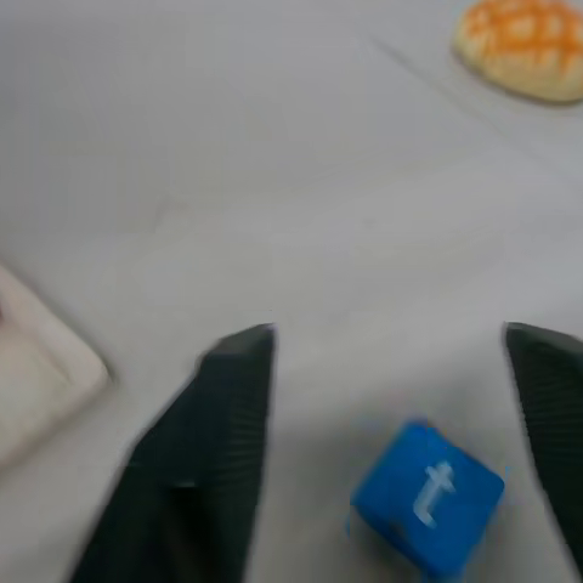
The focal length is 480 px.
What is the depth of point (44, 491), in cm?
11.2
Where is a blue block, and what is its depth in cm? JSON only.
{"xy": [426, 497], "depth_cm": 11.2}
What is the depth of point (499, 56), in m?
0.258
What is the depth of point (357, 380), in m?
0.139
